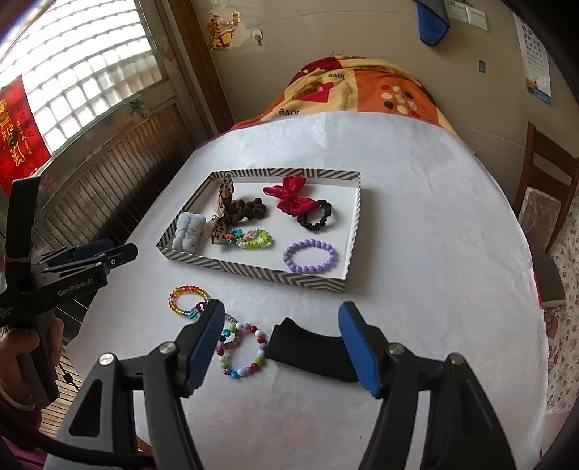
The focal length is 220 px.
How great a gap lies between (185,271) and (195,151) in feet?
1.514

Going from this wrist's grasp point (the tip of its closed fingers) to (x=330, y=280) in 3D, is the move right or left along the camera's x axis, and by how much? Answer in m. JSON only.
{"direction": "right", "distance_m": 0.058}

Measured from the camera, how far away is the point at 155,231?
0.445m

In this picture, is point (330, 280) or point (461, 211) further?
point (461, 211)

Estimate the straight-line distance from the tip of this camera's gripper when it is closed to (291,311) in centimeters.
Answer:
15.1

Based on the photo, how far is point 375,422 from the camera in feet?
0.539

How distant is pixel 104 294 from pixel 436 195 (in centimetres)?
71.1

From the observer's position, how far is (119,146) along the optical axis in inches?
18.31

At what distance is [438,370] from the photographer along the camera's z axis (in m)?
0.060

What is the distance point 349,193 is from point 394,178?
4.21 inches

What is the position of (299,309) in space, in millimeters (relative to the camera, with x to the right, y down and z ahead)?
(25, 79, 272)

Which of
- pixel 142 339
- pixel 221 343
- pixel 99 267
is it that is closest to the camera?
pixel 99 267

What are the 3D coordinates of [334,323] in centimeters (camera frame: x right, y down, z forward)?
(6.5, 9.2, 25.1)

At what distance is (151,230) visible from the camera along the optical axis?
17.73 inches

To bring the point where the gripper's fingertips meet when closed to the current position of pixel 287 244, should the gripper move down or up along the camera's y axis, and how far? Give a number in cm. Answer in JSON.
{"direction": "up", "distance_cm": 4.0}

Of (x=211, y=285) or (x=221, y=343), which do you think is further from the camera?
(x=211, y=285)

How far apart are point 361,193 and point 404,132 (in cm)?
21.1

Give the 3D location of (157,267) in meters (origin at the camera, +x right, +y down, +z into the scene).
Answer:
(-0.232, 0.039, 0.373)

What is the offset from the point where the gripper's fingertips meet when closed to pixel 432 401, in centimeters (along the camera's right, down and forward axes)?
(5.8, 2.4, -7.5)

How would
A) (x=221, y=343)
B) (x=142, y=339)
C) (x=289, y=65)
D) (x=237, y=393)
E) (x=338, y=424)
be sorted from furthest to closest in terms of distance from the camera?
(x=289, y=65) > (x=142, y=339) > (x=221, y=343) > (x=237, y=393) > (x=338, y=424)

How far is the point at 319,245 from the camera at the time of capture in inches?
12.59

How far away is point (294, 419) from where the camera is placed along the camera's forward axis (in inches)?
7.37

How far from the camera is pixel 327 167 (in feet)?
1.413

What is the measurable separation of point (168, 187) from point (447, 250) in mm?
661

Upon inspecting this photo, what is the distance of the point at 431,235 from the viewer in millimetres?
292

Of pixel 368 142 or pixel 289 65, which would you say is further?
pixel 289 65

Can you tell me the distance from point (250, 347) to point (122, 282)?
31.8 cm
